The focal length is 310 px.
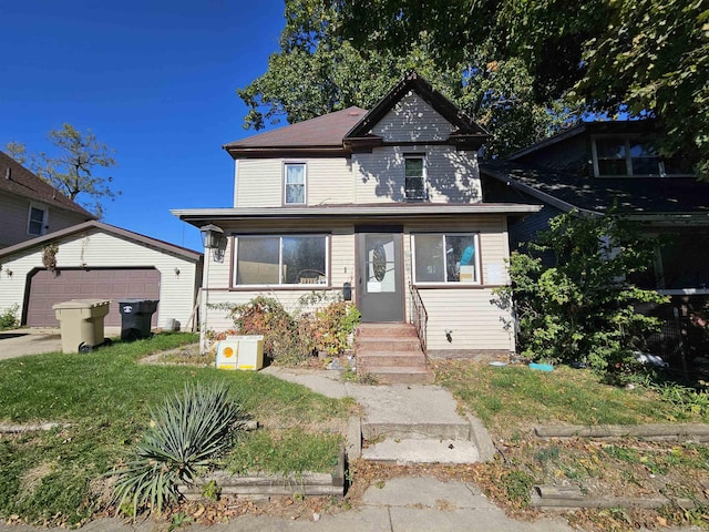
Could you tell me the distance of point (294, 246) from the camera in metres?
7.64

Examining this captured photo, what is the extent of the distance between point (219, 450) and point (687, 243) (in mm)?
12097

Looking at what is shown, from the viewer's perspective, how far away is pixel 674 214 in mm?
7828

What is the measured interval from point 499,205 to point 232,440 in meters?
6.87

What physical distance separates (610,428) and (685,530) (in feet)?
4.21

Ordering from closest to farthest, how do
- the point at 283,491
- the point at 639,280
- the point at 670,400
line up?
the point at 283,491
the point at 670,400
the point at 639,280

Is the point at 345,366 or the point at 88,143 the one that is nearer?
the point at 345,366

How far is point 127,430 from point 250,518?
200cm

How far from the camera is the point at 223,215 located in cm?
704

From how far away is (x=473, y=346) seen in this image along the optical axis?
7.24m

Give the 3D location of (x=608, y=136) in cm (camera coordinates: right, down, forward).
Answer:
(872, -443, 1078)

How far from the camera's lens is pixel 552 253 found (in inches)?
390

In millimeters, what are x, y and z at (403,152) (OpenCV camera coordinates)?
(1442, -3322, 9195)

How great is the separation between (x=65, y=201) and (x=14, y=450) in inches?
780

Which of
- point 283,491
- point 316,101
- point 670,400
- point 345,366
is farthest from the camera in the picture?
point 316,101

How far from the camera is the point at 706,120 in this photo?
13.6ft

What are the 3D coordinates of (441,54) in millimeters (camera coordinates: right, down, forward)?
(2136, -5183, 7719)

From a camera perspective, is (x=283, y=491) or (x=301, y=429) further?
(x=301, y=429)

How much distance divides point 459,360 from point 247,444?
16.5 ft

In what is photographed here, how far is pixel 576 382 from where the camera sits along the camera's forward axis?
18.0ft

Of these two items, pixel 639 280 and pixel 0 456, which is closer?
pixel 0 456

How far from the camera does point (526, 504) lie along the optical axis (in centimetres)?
281

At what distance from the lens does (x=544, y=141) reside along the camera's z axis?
12125 millimetres
